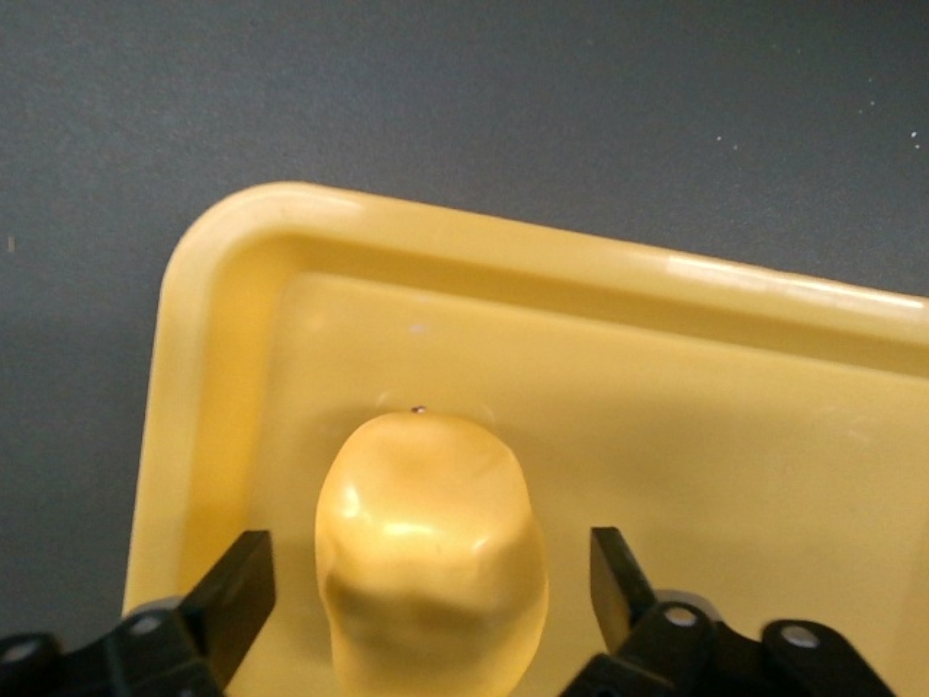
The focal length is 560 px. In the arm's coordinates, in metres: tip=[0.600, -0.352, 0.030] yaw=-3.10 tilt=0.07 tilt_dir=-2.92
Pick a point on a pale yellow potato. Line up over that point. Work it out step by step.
Pale yellow potato: at (431, 558)
Where the gripper would land: (433, 567)
Error right in the image ≈ -0.001 m
Error up in the image ≈ 0.010 m
Image right, in the arm's axes = (cos(yaw), sin(yaw)) = (cos(-3.10), sin(-3.10)) = (-0.999, -0.042)
Image up, in the arm's axes = (-sin(yaw), cos(yaw)) = (0.042, -0.999)
Move = error right × image right + error up × image up = -0.001 × (-0.999, -0.042) + 0.010 × (0.042, -0.999) = (0.001, -0.010) m
Goal = tip + move = (0.600, -0.352) + (0.001, -0.010) = (0.601, -0.362) m
Distance to move = √(0.001² + (-0.010)²) = 0.010 m
Already lined up (within 0.02 m)? 0.010 < 0.02, so yes
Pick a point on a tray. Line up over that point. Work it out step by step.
Tray: at (436, 234)
Where the gripper would land: (433, 567)
Error right in the image ≈ 0.003 m
Error up in the image ≈ 0.098 m
Image right, in the arm's axes = (cos(yaw), sin(yaw)) = (cos(-3.10), sin(-3.10)) = (-0.999, -0.042)
Image up, in the arm's axes = (-sin(yaw), cos(yaw)) = (0.042, -0.999)
Move = error right × image right + error up × image up = 0.003 × (-0.999, -0.042) + 0.098 × (0.042, -0.999) = (0.001, -0.098) m
Goal = tip + move = (0.600, -0.352) + (0.001, -0.098) = (0.601, -0.450) m
Distance to move = √(0.001² + (-0.098)²) = 0.098 m
Already lined up (within 0.02 m)? 0.098 ≥ 0.02, so no
